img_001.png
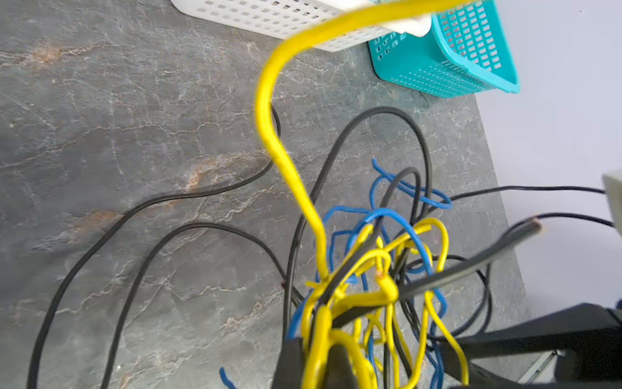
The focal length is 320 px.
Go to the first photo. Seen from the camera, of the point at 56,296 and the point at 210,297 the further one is the point at 210,297.
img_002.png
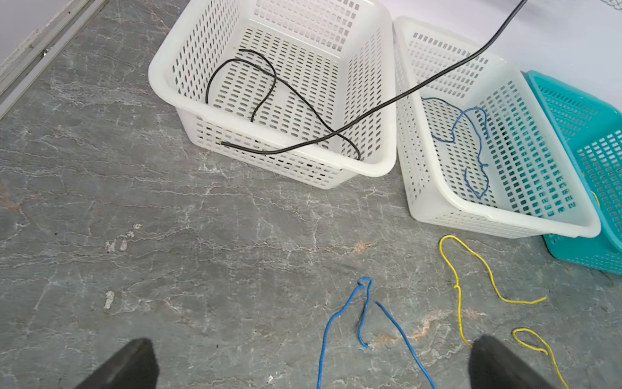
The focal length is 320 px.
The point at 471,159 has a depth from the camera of 57 cm.
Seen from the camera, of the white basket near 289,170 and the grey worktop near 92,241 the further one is the white basket.
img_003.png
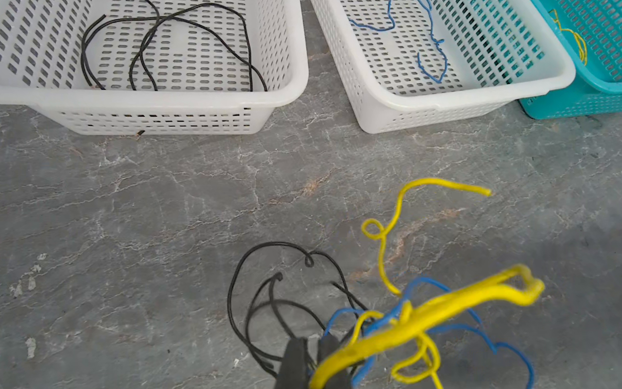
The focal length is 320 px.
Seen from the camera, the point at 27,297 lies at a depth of 27 cm.
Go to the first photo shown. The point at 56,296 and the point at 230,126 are 15 cm apart.
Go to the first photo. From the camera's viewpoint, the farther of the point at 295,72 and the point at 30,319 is the point at 295,72.
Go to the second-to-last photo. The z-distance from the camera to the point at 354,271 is 39 cm.
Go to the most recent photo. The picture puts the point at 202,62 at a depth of 38 cm.
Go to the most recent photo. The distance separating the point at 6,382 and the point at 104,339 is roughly 7 cm.
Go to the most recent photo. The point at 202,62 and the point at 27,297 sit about 28 cm from each other.
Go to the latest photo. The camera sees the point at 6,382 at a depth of 25 cm.
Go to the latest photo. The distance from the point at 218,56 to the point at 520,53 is 38 cm.
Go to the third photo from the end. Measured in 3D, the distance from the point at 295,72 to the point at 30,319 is 27 cm.
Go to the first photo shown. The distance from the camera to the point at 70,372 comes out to 17 cm.
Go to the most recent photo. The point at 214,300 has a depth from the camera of 29 cm.
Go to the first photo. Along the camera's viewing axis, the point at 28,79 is 18 cm out.
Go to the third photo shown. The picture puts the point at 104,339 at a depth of 27 cm.
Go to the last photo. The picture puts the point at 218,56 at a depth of 39 cm.
